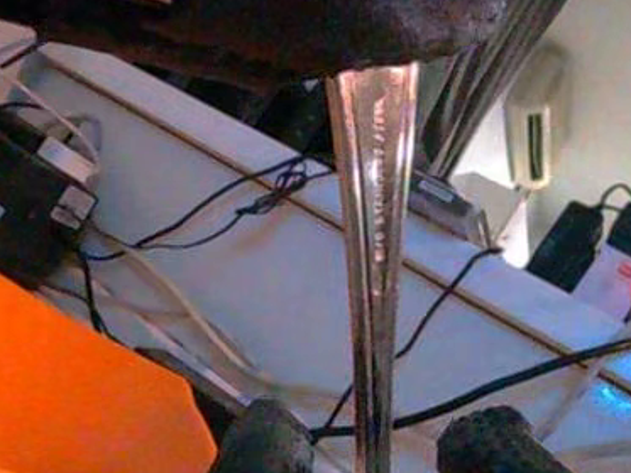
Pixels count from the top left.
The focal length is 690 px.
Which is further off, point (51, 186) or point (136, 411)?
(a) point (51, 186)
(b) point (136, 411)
(a) point (51, 186)
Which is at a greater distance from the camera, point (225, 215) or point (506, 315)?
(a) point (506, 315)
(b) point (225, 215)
(b) point (225, 215)
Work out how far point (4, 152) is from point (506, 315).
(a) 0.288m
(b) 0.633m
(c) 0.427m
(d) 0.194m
(c) 0.427m
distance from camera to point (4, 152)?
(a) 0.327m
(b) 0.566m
(b) 0.566m
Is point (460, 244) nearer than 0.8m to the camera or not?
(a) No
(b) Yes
(b) Yes
